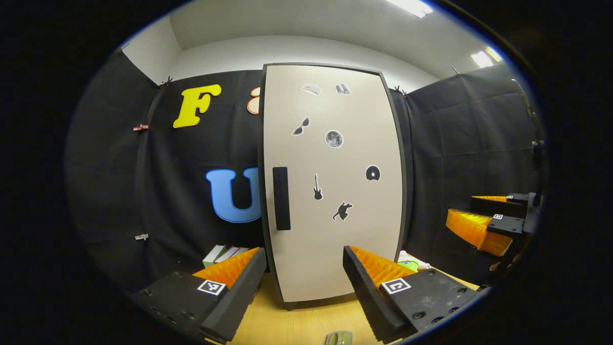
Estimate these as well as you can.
Prompt: What's the distance from my viewpoint to the spot at column 248, row 110? Roughly is fine.
Response: 81 centimetres

Prompt: How far is the spot at column 309, row 119 from me, looking through this camera? Roughly is fine.
Response: 38 centimetres

Prompt: I'm trying to figure out if the spot at column 285, row 186 or the spot at column 400, row 278 is closer to the camera. Which?
Response: The spot at column 400, row 278

Prompt: what depth is the spot at column 302, row 110 at
Roughly is fine.
Response: 38 centimetres

Prompt: Give me the range from the camera to the spot at column 194, row 91. Roughly is fine.
Response: 72 centimetres

Prompt: how far is the spot at column 302, row 110 from the spot at column 285, row 186 in real life
Roughly is fine.
Response: 22 centimetres

